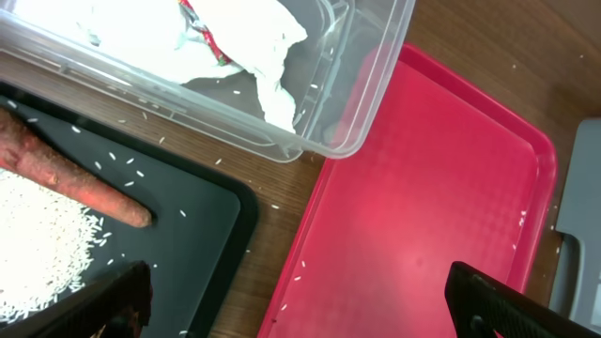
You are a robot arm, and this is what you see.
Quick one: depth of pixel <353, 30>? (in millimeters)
Approx. 300 millimeters.
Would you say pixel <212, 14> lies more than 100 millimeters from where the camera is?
Yes.
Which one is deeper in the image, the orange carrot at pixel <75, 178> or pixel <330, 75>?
Pixel <330, 75>.
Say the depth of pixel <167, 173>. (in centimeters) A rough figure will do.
Approx. 25 centimeters.
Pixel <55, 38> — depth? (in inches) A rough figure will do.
Approx. 6 inches.
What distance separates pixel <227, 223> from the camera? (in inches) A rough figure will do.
Approx. 11 inches.
